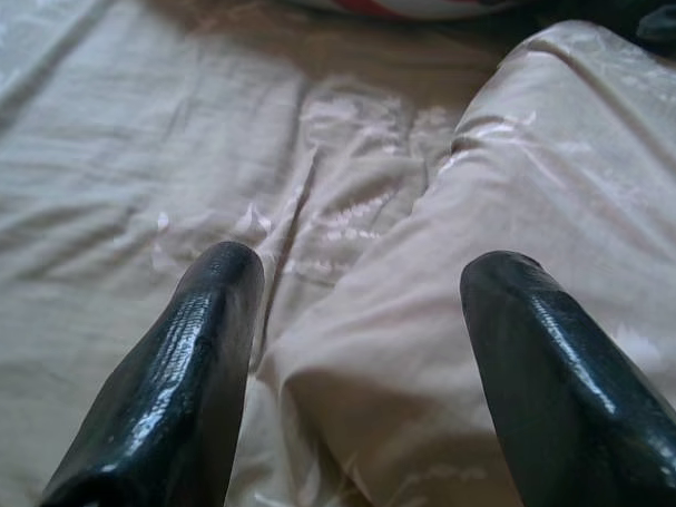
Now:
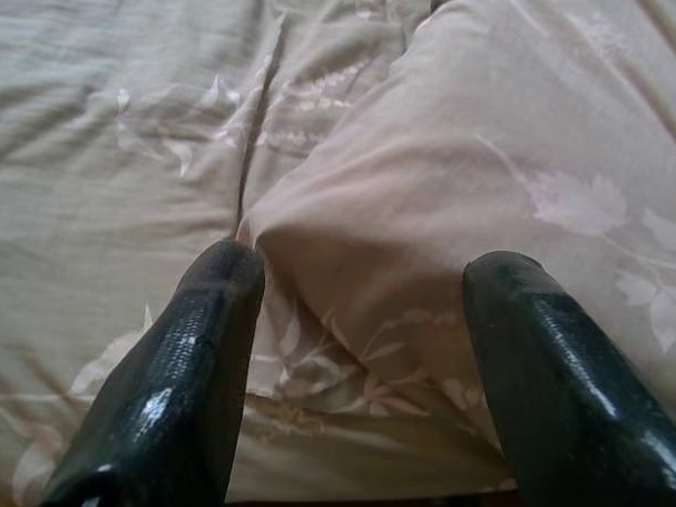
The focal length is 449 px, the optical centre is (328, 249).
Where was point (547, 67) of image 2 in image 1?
[566, 218]
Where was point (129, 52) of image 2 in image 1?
[172, 178]
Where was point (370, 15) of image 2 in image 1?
[394, 149]
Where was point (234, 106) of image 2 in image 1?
[265, 233]
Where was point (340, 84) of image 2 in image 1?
[366, 215]
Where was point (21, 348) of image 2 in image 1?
[29, 478]
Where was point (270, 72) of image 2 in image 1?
[300, 201]
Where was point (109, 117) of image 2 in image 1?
[147, 239]
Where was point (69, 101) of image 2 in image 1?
[112, 222]
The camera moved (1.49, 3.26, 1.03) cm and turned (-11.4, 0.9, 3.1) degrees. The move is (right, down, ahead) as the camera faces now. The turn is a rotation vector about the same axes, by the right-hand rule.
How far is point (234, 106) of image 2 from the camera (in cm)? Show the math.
Same point in image 1: (265, 233)
Lens distortion: small
Without the rotation = (265, 233) rotated by (11.4, -0.9, -3.1) degrees = (253, 145)
Disparity in y = 145 - 106 = 39 px
Pixels from centre = 145 - 249 = -104 px
Depth = (focal length * move down - pixels from centre * move ahead) / disparity = (449 * 3.26 - (-104) * 1.03) / 39 = (1463.74 - (-107.12)) / 39 = 1570.86 / 39 = 40.3 cm
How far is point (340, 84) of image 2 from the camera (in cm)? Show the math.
Same point in image 1: (366, 215)
Lens distortion: small
Without the rotation = (366, 215) rotated by (11.4, -0.9, -3.1) degrees = (356, 121)
Disparity in y = 121 - 84 = 37 px
Pixels from centre = 121 - 249 = -128 px
Depth = (focal length * move down - pixels from centre * move ahead) / disparity = (449 * 3.26 - (-128) * 1.03) / 37 = (1463.74 - (-131.84)) / 37 = 1595.58 / 37 = 43.1 cm
